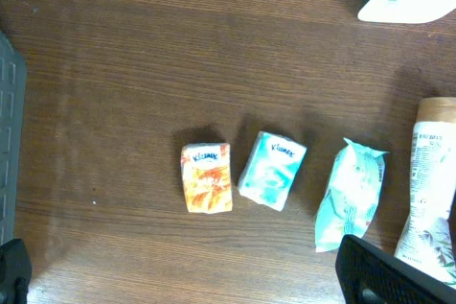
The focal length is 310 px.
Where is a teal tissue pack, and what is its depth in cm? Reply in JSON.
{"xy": [277, 153], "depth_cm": 33.8}
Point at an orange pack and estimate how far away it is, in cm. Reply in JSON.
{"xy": [205, 157], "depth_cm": 34.5}
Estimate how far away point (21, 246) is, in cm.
9.3
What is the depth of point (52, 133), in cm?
37.8
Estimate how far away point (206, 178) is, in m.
0.346
